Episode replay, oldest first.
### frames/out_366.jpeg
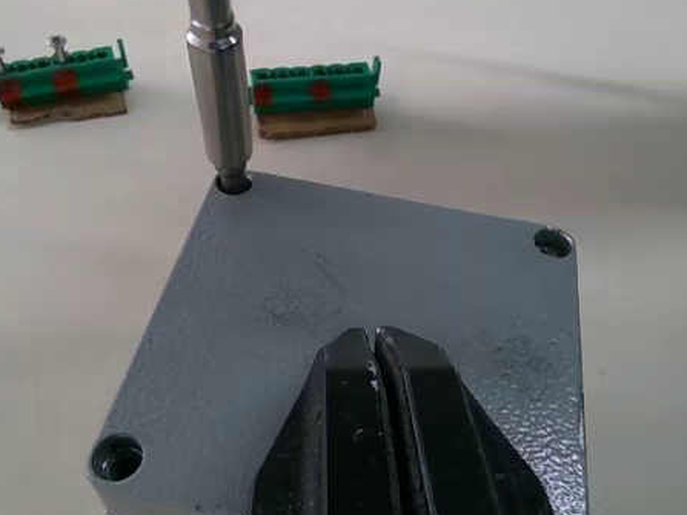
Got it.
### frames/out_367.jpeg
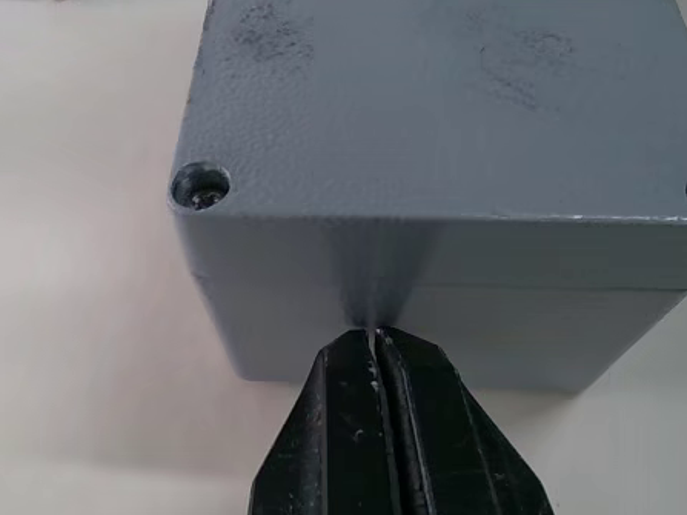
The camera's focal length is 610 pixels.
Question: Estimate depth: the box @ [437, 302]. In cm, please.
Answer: 8.8 cm.

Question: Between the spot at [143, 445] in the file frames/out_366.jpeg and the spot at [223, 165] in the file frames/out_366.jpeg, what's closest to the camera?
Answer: The spot at [143, 445] in the file frames/out_366.jpeg.

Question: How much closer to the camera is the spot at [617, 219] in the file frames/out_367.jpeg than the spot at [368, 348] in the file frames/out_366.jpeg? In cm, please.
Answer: 2.4 cm.

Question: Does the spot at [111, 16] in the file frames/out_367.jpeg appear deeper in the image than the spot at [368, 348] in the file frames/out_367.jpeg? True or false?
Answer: True.

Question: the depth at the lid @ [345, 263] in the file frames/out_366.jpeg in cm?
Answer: 11.7 cm.

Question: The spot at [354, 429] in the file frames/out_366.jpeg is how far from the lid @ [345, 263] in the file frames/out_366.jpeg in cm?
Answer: 4.9 cm.

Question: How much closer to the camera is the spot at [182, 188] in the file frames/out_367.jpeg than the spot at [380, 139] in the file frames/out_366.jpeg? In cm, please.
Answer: 14.1 cm.

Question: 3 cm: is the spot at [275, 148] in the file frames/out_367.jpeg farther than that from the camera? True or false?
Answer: True.

